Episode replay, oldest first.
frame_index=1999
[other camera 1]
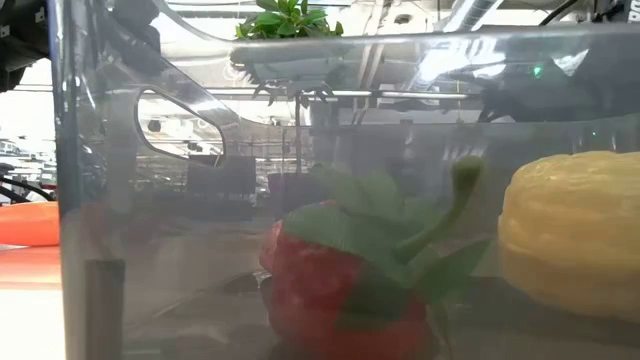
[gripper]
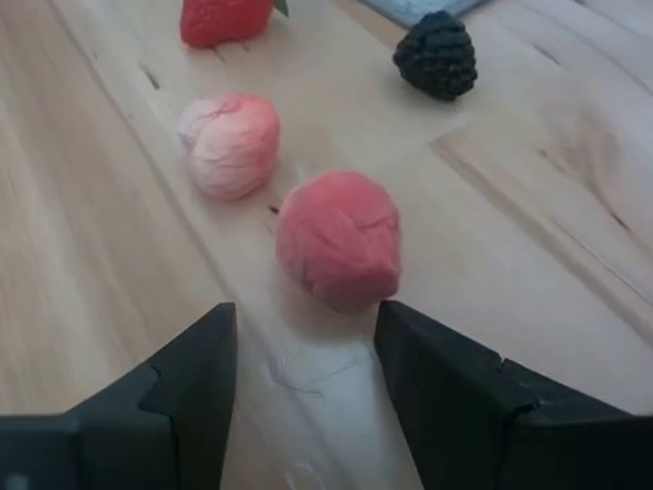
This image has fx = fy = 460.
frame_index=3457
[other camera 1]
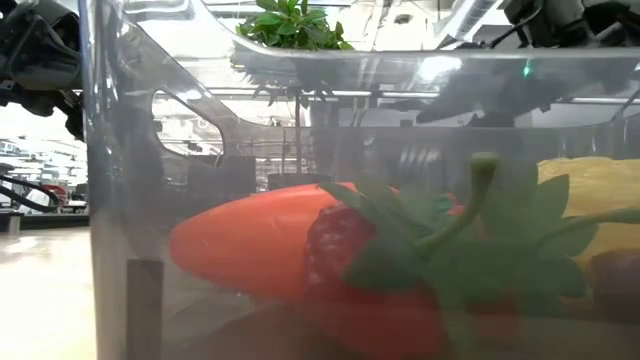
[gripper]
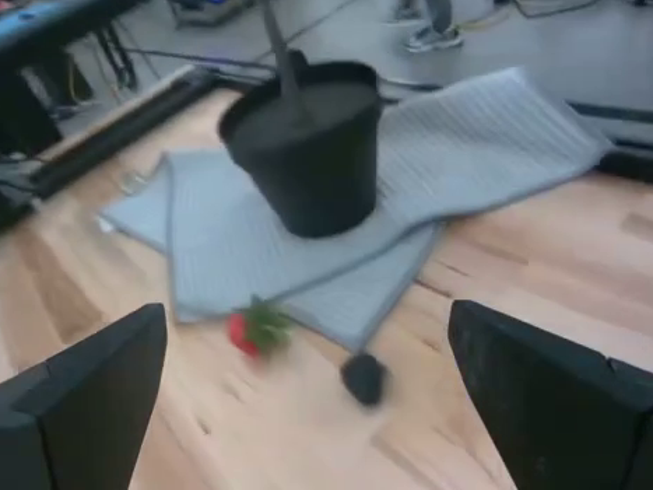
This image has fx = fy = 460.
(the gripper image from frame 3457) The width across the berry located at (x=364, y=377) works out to 1 inch.
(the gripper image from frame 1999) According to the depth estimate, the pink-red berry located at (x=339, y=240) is 4 inches from the camera.
